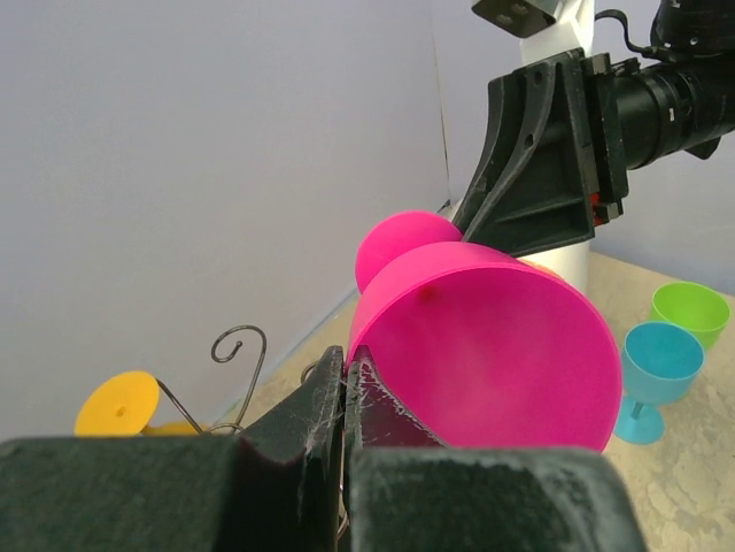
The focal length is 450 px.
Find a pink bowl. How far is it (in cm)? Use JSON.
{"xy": [498, 355], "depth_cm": 18.3}
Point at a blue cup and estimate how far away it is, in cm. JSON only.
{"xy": [662, 357], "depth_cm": 56.2}
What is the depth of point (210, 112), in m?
0.601
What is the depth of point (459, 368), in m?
0.192
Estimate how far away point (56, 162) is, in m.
0.491
